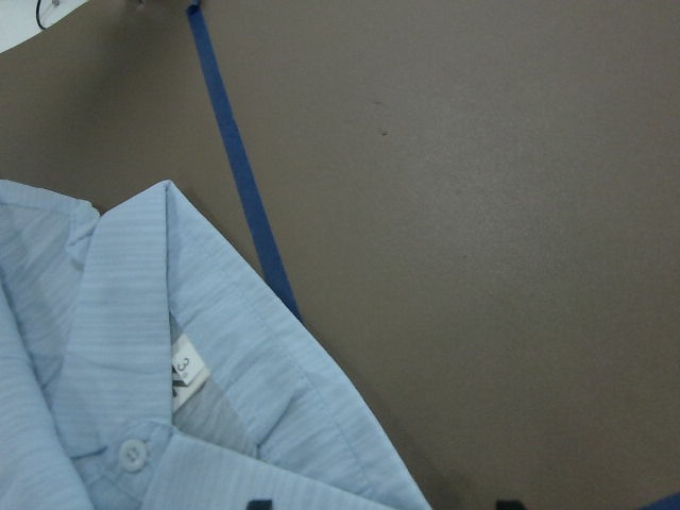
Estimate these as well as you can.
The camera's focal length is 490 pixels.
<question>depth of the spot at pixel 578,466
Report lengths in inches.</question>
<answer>6.4</answer>
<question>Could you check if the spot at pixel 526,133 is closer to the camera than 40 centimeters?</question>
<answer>Yep.</answer>
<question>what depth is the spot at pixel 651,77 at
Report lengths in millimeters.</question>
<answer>224</answer>
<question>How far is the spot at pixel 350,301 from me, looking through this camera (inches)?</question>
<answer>8.2</answer>
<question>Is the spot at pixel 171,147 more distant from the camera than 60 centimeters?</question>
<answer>Nope.</answer>
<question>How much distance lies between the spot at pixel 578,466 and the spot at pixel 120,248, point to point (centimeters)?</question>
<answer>22.1</answer>
